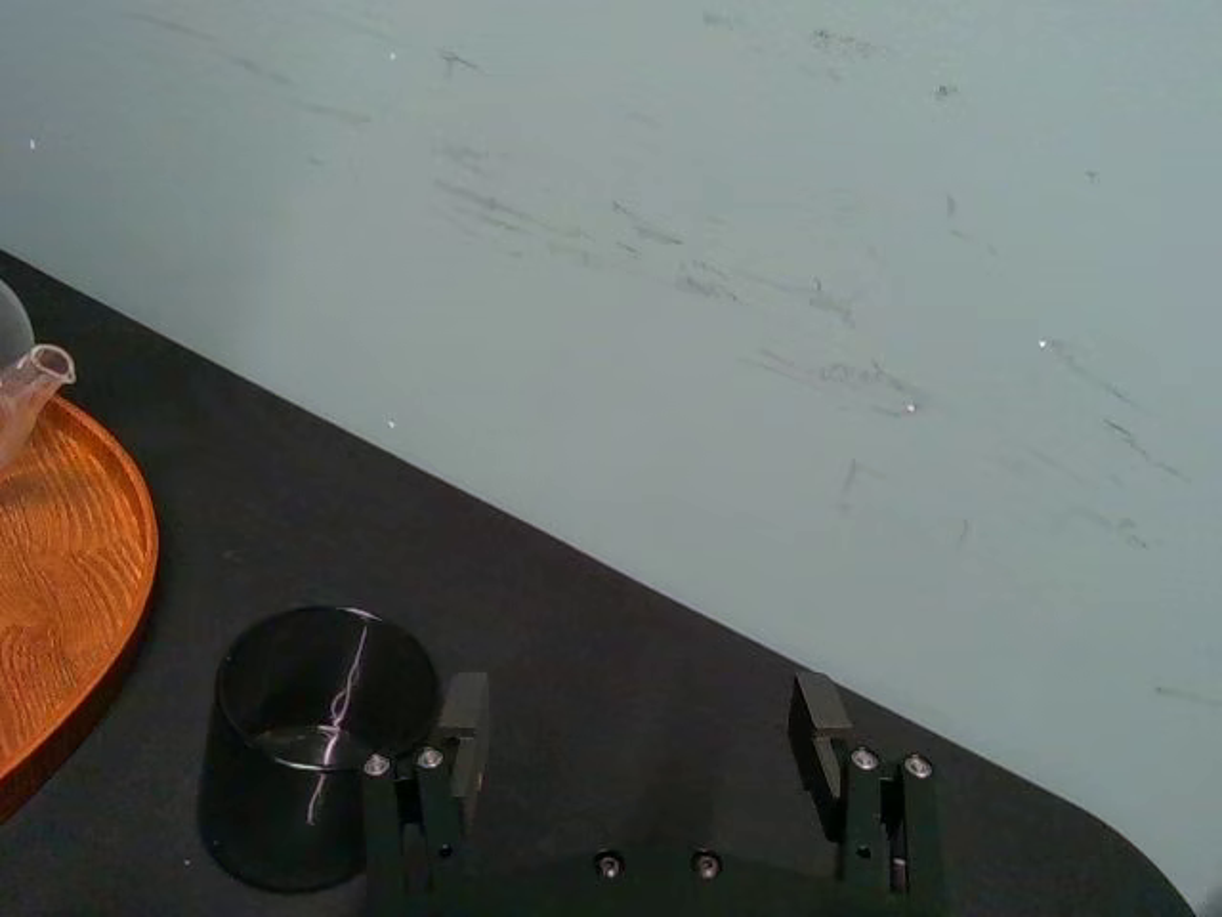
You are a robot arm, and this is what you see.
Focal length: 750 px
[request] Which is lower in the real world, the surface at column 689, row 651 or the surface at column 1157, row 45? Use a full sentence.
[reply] Of the surface at column 689, row 651 and the surface at column 1157, row 45, the surface at column 689, row 651 is lower.
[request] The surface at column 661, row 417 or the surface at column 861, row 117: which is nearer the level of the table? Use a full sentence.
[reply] The one that's lower is the surface at column 661, row 417.
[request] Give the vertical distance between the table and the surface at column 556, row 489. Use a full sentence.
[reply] The surface at column 556, row 489 is 0.9 in above the table.
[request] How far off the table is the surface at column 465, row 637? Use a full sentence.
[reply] The surface at column 465, row 637 is 0.0 in above the table.
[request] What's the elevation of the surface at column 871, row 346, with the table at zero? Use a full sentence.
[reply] Relative to the table, the height of the surface at column 871, row 346 is 6.8 in.
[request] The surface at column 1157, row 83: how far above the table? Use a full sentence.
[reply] The surface at column 1157, row 83 is 12.3 in above the table.
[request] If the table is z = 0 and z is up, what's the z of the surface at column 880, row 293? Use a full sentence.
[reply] Measured up from the table, the surface at column 880, row 293 is at 7.8 in.
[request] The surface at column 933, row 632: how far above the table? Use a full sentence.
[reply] Measured up from the table, the surface at column 933, row 632 is at 1.9 in.
